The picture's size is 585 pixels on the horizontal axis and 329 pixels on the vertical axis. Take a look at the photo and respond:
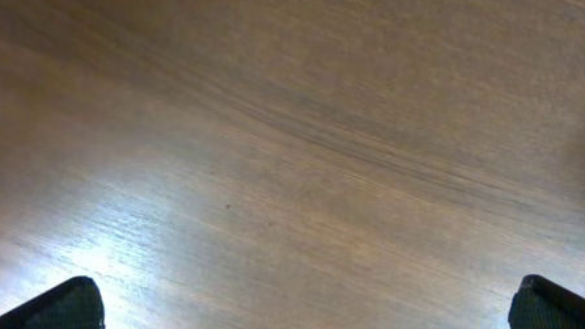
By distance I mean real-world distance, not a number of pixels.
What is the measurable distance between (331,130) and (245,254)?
0.141m

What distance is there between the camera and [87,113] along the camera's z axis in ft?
1.302

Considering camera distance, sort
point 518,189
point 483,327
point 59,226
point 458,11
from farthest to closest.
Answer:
point 59,226 > point 483,327 > point 518,189 > point 458,11

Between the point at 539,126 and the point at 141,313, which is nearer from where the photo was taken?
the point at 539,126

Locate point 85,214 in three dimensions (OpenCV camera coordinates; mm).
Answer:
(-199, 48, 423)

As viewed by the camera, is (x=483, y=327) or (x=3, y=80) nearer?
(x=483, y=327)

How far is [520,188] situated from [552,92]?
0.256 feet

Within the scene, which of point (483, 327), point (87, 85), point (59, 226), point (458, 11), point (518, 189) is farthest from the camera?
point (59, 226)

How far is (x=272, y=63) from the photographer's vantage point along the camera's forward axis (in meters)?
0.349

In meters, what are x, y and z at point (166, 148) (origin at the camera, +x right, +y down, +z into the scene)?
(-0.112, -0.014, 0.388)

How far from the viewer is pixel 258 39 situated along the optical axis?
347 mm

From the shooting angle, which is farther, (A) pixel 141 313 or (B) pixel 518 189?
(A) pixel 141 313

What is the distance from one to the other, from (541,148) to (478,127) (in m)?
0.051

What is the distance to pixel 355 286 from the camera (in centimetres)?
38.0

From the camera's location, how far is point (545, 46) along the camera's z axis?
0.302 metres

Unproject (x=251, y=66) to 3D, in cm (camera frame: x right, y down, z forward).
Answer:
(-3.3, -8.2, 35.4)

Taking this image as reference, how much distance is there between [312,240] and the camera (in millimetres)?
379

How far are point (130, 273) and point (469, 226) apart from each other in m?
0.320

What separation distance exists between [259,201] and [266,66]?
118 millimetres

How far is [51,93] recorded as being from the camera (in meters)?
0.400

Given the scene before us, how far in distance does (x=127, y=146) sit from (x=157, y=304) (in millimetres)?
159

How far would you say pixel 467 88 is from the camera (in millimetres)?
321

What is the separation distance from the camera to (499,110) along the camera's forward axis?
12.59 inches
